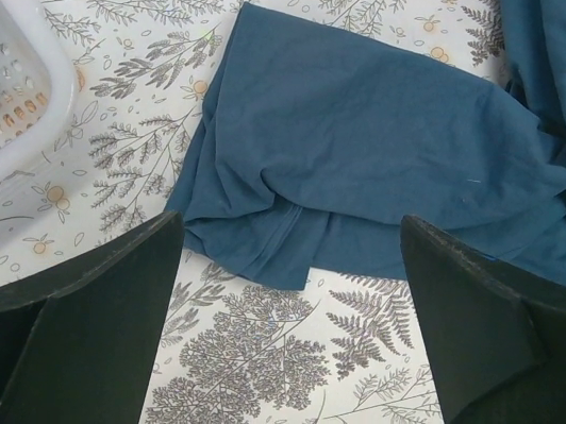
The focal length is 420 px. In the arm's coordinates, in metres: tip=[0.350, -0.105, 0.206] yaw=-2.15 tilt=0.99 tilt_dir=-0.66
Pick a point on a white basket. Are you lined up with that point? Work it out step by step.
White basket: at (7, 38)
Where the gripper would land if it went straight down: (268, 220)
Error right in the picture ≈ -0.201 m
Error up in the picture ≈ 0.139 m
Picture right, in the arm's axes = (cos(yaw), sin(yaw)) = (cos(-2.15), sin(-2.15)) = (-0.547, -0.837)
Picture up, in the arm's axes = (-sin(yaw), cos(yaw)) = (0.837, -0.547)
Move = error right × picture right + error up × picture up = -0.201 × (-0.547, -0.837) + 0.139 × (0.837, -0.547) = (0.226, 0.092) m
Goal = tip + move = (0.350, -0.105) + (0.226, 0.092) = (0.576, -0.013) m
Length of the move = √(0.226² + 0.092²) = 0.244 m
Lined up (within 0.02 m)? 0.244 ≥ 0.02, so no
